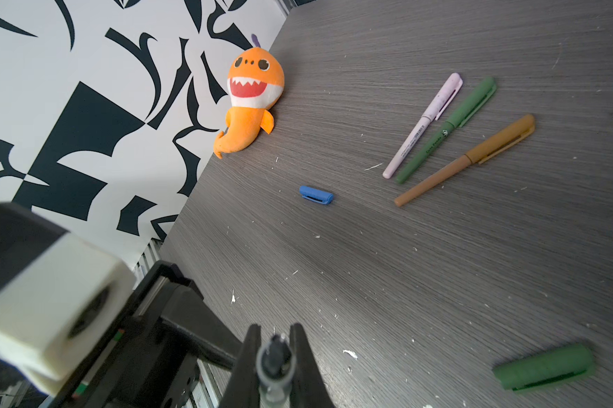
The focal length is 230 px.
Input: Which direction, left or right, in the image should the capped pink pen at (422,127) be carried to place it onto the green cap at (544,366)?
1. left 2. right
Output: 2
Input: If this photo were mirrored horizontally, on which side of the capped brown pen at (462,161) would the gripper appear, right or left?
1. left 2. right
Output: 2
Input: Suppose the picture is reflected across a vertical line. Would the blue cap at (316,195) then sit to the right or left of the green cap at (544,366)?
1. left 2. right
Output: 2
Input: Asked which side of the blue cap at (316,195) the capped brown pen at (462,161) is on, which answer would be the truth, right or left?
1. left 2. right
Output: 2
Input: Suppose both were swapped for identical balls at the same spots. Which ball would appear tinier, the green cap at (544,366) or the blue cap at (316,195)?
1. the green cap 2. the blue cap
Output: 2
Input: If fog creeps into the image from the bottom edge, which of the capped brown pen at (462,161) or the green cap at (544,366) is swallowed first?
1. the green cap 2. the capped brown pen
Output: 1
